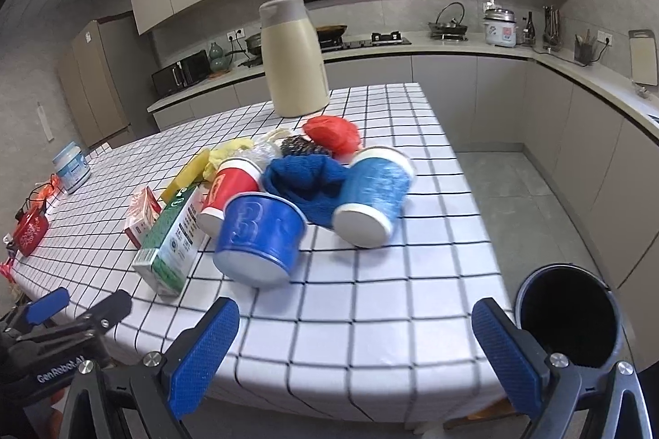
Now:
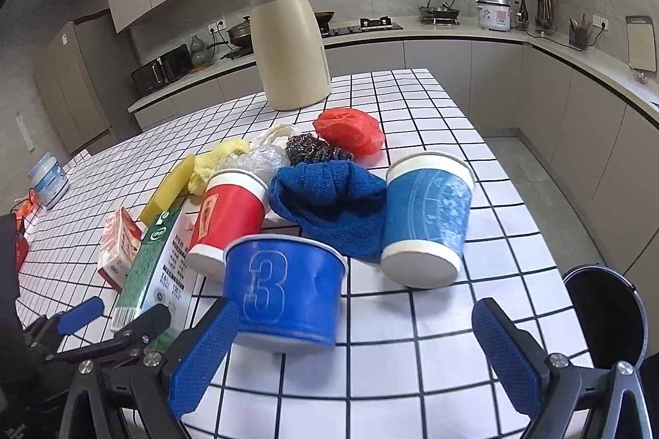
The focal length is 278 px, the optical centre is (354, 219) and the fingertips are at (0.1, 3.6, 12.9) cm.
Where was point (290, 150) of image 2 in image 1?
[284, 147]
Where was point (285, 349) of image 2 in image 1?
[260, 285]
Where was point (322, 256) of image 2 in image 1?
[287, 209]
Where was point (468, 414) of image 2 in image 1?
[387, 342]
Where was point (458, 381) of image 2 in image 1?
[381, 315]
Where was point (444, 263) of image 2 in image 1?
[373, 221]
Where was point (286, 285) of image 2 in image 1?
[259, 222]
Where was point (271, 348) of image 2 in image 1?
[250, 284]
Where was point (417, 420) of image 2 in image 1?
[345, 341]
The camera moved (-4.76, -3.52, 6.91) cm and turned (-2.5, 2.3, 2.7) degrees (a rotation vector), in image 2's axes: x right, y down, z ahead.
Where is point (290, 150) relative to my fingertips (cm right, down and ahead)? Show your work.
Same point in image 1: (284, 147)
Lens distortion: too large to triangulate
Estimated depth ≈ 28.3 cm
Right of the camera ≈ -6.7 cm
Down from the camera ≈ -7.3 cm
Offset = (right, down, depth) - fingertips = (-6.7, -7.3, 28.3) - (0.1, 3.6, 12.9) = (-6.8, -10.9, 15.4) cm
Would closing now pinch that exact spot? no
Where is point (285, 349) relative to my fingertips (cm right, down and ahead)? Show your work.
Same point in image 1: (260, 285)
Lens distortion: too large to triangulate
Estimated depth ≈ 15.6 cm
Right of the camera ≈ -4.3 cm
Down from the camera ≈ 8.1 cm
Offset = (right, down, depth) - fingertips = (-4.3, 8.1, 15.6) - (0.1, 3.6, 12.9) = (-4.4, 4.5, 2.7) cm
Would closing now pinch that exact spot? no
